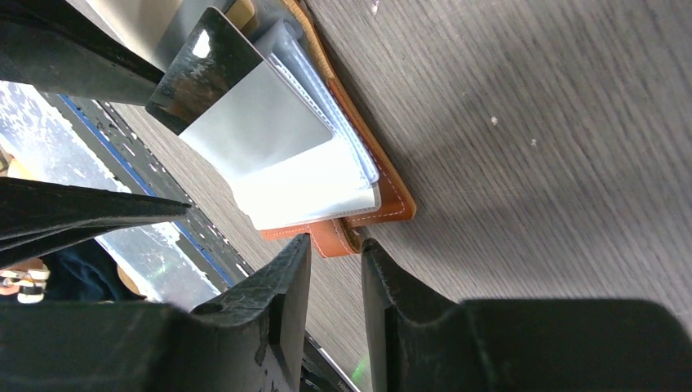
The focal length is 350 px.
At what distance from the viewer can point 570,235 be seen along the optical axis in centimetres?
10.4

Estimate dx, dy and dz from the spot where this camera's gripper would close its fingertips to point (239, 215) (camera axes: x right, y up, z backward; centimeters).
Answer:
(-6.4, 0.8, -8.2)

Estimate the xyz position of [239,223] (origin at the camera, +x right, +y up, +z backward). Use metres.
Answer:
(-0.070, -0.016, -0.241)

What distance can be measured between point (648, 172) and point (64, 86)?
19.7 centimetres

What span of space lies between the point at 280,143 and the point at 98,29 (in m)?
0.07

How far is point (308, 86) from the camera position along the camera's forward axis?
0.386 feet

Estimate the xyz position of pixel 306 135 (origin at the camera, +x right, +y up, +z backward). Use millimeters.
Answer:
(-13, 23, -129)

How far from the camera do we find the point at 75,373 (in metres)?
0.03

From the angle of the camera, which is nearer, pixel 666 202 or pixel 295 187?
pixel 666 202

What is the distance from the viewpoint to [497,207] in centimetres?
11.3

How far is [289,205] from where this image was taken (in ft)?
0.51

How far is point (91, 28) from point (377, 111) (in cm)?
10.3

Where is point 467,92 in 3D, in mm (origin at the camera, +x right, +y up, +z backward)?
(34, 29, -96)

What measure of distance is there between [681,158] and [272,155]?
0.12m

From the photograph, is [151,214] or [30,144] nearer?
[151,214]

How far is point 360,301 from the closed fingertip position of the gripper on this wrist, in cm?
7.4

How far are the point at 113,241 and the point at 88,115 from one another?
14.00 inches

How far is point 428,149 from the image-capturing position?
0.12m

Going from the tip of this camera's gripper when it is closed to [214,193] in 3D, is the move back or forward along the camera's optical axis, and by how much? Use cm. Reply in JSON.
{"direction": "forward", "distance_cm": 8.5}

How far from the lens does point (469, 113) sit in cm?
9.9

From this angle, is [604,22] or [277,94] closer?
[604,22]

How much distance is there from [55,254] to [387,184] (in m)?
1.08

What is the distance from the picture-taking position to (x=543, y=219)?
0.347 feet

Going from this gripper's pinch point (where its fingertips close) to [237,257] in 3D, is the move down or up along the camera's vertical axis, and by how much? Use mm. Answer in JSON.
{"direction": "down", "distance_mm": 28}

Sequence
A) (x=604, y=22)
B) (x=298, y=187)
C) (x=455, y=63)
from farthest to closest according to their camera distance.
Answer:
(x=298, y=187)
(x=455, y=63)
(x=604, y=22)

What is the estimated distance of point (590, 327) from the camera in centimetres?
3.3

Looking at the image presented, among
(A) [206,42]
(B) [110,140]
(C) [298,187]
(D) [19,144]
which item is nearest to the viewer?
(A) [206,42]
